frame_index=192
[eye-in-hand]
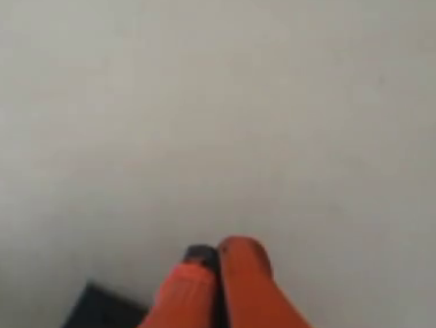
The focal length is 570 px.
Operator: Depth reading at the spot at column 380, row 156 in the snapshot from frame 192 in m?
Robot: 0.356m
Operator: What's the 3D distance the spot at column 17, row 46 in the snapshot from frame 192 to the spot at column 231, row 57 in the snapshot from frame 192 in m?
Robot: 0.183m
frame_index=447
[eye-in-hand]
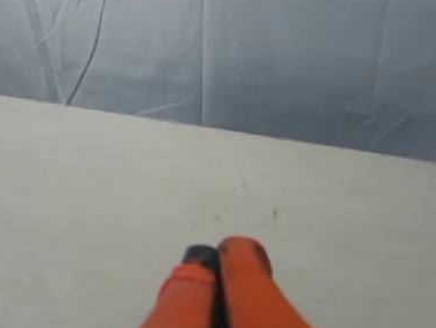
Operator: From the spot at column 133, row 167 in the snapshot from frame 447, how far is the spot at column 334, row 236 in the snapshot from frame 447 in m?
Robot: 0.239m
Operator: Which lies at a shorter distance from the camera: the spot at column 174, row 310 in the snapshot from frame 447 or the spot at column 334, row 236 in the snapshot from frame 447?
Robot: the spot at column 174, row 310 in the snapshot from frame 447
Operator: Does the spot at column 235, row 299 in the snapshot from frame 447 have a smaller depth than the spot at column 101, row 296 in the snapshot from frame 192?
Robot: yes
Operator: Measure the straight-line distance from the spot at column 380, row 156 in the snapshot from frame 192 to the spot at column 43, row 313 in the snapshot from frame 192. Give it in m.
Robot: 0.232m
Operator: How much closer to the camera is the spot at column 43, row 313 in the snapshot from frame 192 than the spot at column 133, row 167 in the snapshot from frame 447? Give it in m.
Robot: 0.285m
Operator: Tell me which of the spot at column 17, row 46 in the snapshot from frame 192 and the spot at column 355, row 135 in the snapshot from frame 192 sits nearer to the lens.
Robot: the spot at column 355, row 135 in the snapshot from frame 192
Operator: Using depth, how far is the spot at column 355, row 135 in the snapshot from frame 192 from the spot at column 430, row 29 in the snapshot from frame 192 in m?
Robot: 0.099m
